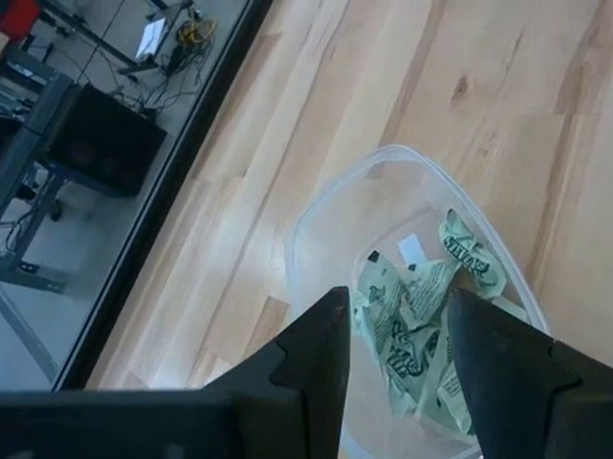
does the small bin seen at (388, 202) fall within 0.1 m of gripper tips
no
